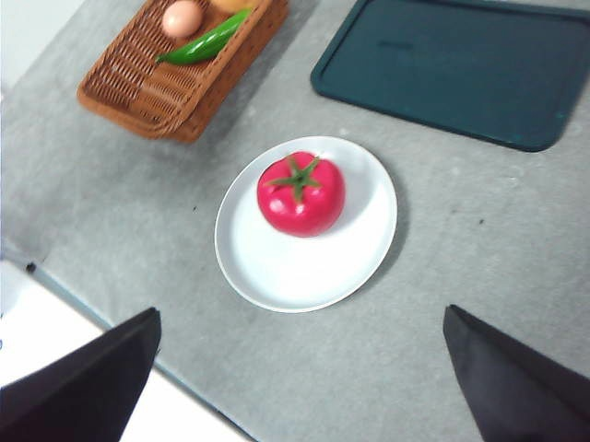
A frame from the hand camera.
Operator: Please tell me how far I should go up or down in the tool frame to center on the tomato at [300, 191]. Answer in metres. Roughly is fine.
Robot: It's 0.03 metres down.
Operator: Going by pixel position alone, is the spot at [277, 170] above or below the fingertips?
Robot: In the photo, the spot at [277, 170] is above the fingertips.
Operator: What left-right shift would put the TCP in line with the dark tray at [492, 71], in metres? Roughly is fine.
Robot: I'd say 0.19 metres right.
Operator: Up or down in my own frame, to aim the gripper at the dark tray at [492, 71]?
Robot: Shift up.
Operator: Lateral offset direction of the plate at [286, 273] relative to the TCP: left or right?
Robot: Confirmed: left.
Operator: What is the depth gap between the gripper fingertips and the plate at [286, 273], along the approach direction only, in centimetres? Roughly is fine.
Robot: The plate at [286, 273]: 25 centimetres.
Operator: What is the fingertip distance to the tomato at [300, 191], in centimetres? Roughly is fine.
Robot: The gap is 24 centimetres.
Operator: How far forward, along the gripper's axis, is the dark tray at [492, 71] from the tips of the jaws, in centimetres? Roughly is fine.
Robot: Roughly 33 centimetres.
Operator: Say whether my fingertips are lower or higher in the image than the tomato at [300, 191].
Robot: In the image, the fingertips appear lower than the tomato at [300, 191].
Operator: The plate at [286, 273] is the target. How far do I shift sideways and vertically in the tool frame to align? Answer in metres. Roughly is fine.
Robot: Move the gripper 0.02 metres left and 0.12 metres down.
